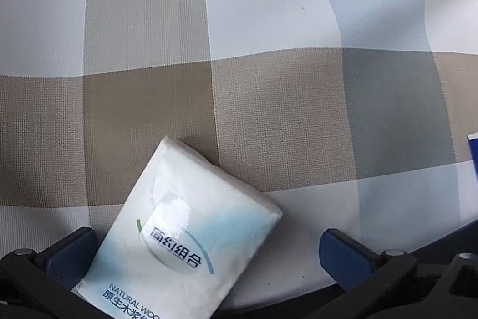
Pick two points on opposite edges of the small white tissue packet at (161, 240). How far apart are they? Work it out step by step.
Physical size: about 4.6 cm
Endpoints: (119, 213), (232, 286)
Size in the image = sqrt((232 - 119)^2 + (286 - 213)^2) = 135 px
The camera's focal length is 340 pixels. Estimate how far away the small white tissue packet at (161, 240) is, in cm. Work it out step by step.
Depth = focal length * physical size / size in the image = 340 * 4.6 / 135 = 11.6 cm
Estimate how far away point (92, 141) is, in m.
0.148
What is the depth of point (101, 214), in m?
0.144
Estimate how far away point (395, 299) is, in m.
0.079
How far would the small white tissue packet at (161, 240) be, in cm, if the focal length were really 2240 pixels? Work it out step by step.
Depth = focal length * physical size / size in the image = 2240 * 4.6 / 135 = 76.3 cm
